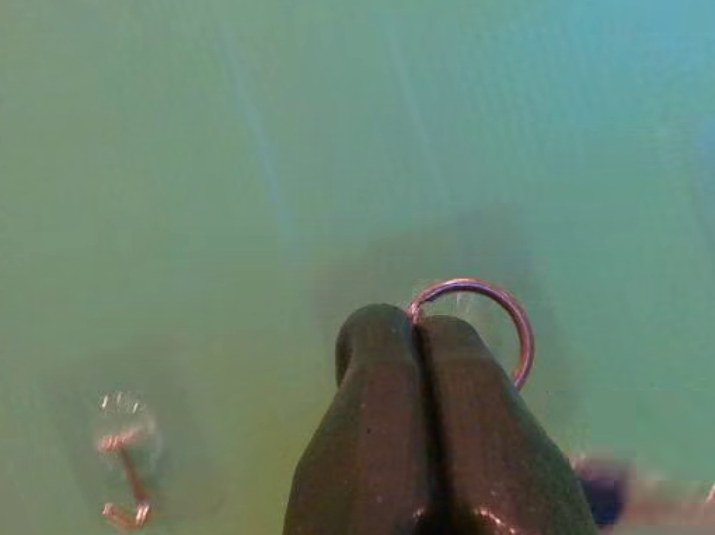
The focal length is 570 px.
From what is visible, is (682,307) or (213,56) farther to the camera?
(213,56)

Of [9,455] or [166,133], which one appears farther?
[9,455]

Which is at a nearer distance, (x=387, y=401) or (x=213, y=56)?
(x=387, y=401)

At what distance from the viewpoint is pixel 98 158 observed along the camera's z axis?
0.16m

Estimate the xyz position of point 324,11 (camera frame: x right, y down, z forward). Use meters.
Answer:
(-0.008, -0.060, 0.135)

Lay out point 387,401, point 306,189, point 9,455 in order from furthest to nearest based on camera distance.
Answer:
point 9,455, point 306,189, point 387,401

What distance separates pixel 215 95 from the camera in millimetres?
148

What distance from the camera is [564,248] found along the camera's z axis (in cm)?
12.4

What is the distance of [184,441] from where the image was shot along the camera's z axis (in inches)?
6.53

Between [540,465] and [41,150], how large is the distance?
164 millimetres

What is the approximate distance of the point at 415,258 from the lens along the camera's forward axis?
13.6 cm

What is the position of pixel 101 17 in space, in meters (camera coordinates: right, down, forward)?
(-0.069, -0.067, 0.156)

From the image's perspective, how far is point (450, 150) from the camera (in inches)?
5.08

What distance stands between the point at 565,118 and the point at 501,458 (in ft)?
0.28

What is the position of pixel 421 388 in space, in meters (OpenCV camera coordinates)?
(0.008, 0.015, 0.073)

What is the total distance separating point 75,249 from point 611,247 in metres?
0.14

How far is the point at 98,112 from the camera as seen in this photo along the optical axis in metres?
0.16

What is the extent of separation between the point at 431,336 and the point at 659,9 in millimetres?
80

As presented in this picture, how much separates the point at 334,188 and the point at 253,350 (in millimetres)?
49

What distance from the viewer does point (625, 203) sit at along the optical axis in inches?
4.67

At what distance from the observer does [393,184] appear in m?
0.14

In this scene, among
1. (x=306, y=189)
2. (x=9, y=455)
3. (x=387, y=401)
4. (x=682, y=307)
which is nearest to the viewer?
(x=387, y=401)
